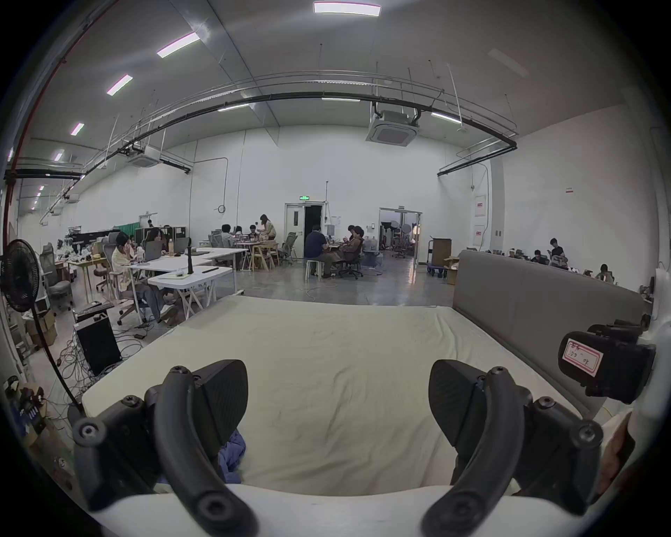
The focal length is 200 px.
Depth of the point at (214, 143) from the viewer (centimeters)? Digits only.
634.0
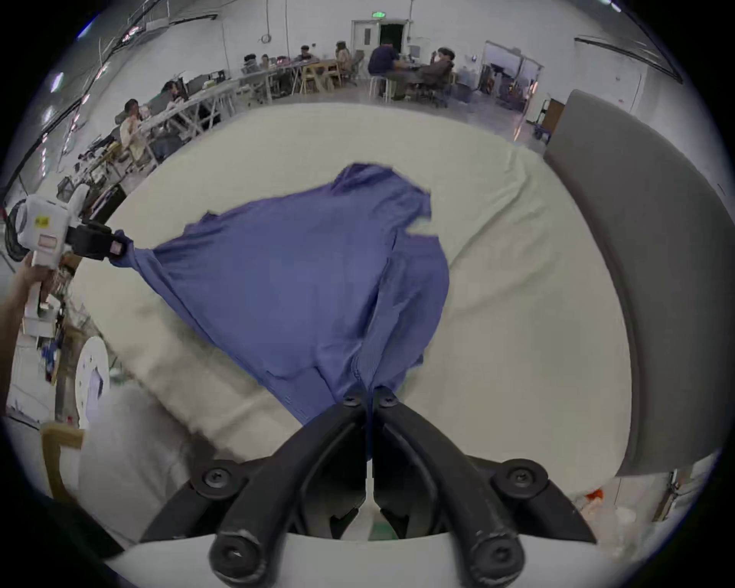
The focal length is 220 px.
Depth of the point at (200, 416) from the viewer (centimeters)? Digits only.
22.4
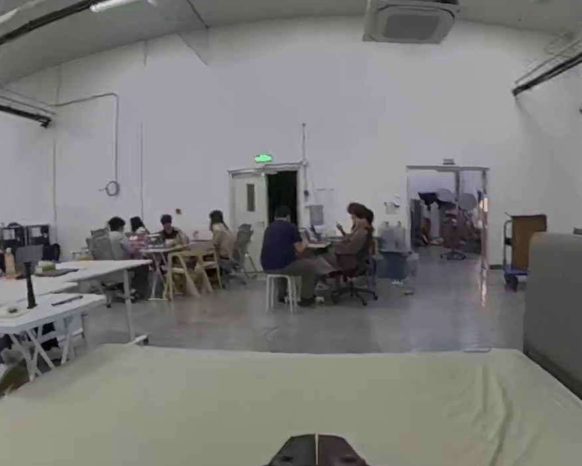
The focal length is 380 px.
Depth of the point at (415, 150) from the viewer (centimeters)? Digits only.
702.1
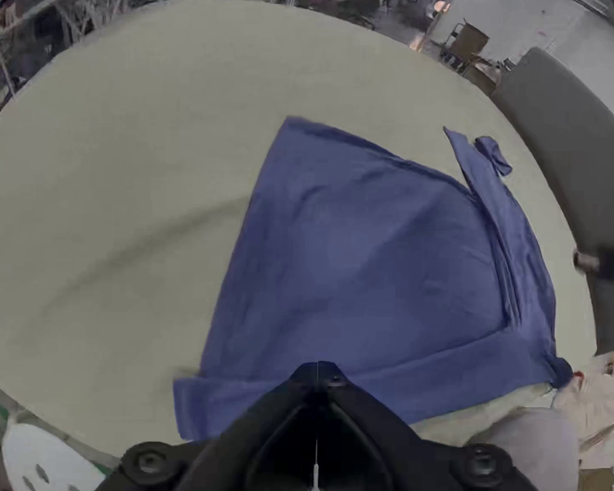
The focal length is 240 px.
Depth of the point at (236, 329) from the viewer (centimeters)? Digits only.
18.8
